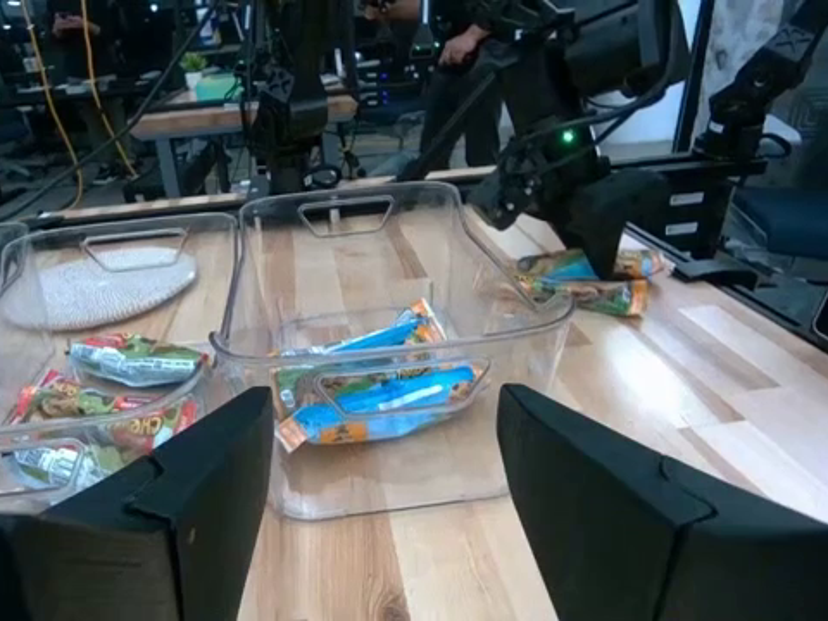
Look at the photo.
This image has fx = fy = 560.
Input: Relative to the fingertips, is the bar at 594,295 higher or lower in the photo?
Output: The bar at 594,295 is higher in the photo.
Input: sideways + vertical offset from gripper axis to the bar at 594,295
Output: You'd move 7.9 in to the right and 3.4 in down.
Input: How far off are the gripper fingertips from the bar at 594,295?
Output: 16.1 in away.
